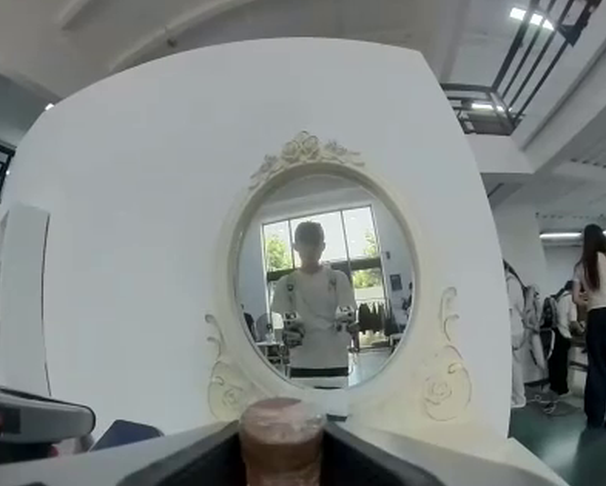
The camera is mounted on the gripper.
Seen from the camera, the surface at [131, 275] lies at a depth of 66 cm.
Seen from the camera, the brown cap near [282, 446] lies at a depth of 6 cm.
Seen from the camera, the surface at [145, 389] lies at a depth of 55 cm.
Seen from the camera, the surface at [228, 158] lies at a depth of 67 cm.
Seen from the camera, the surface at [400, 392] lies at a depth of 41 cm.
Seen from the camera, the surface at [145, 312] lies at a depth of 61 cm.
